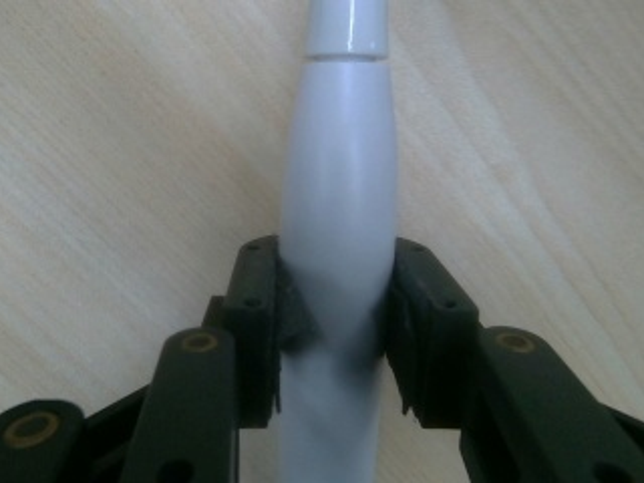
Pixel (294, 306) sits 8.9 cm from the camera.
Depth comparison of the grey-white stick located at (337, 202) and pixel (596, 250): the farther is pixel (596, 250).
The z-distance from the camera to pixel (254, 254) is 9.0 cm.
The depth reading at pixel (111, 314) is 12.4 cm.
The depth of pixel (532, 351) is 7.0 cm.
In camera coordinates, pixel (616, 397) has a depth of 14.3 cm.
